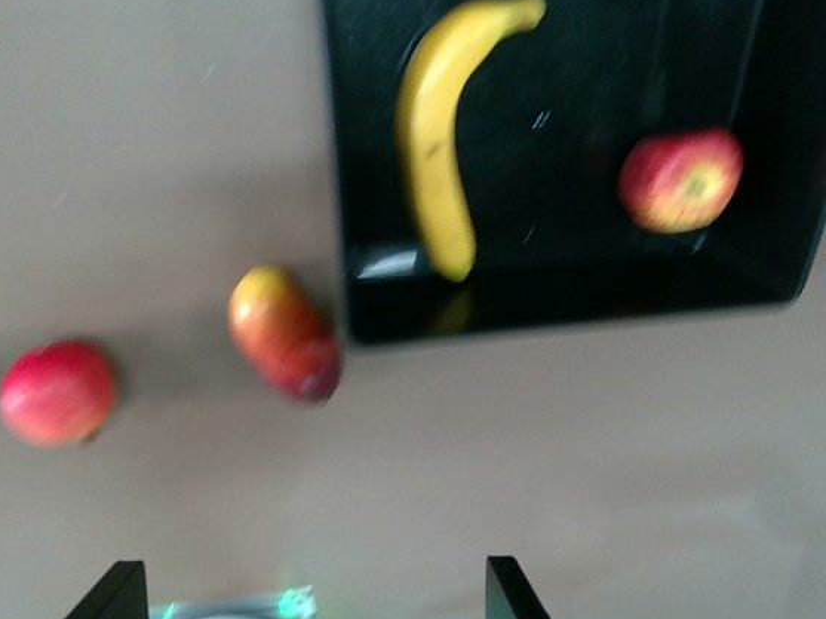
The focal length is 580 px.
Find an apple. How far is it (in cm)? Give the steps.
Pixel: (679, 181)
Endpoints: (674, 133), (689, 230)
Apparent span = √((689 − 674)² + (230 − 133)²) = 98 px
Physical span ≈ 6.8 cm
Distance = focal length × physical span / apparent span = 580 × 6.8 / 98 = 40.2 cm
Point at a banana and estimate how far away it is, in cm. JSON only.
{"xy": [433, 132], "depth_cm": 38.5}
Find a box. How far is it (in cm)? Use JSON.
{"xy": [544, 310], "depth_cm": 40.4}
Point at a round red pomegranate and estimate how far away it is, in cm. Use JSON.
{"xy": [58, 392], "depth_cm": 42.7}
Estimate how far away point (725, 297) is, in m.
0.406
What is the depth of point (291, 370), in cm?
44.2
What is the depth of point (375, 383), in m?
0.519
